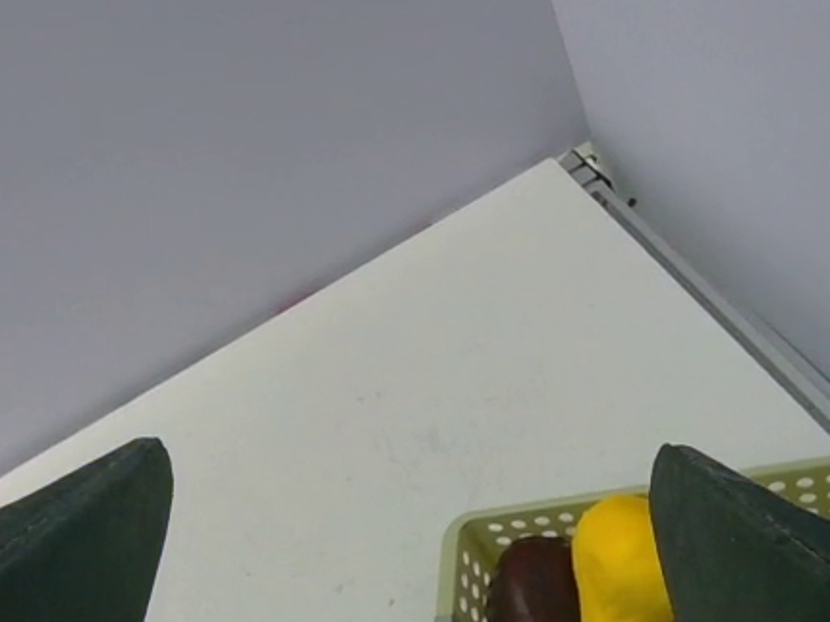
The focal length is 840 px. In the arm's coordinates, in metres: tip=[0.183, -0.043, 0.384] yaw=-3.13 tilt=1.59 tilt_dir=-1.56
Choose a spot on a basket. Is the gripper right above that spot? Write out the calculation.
Basket: at (460, 568)
Spot straight below the gripper: below the image
Gap right in the image ≈ -0.101 m
Gap up in the image ≈ 0.146 m
Image right, in the arm's axes = (cos(yaw), sin(yaw)) = (cos(-3.13), sin(-3.13)) = (-1.000, -0.012)
Image up, in the arm's axes = (-sin(yaw), cos(yaw)) = (0.012, -1.000)
Move = gap right × image right + gap up × image up = -0.101 × (-1.000, -0.012) + 0.146 × (0.012, -1.000) = (0.103, -0.145) m
New position = tip + move = (0.183, -0.043) + (0.103, -0.145) = (0.286, -0.188) m
Distance to move = √(0.103² + (-0.145)²) = 0.178 m
Lined up (within 0.02 m)? 0.178 ≥ 0.02, so no
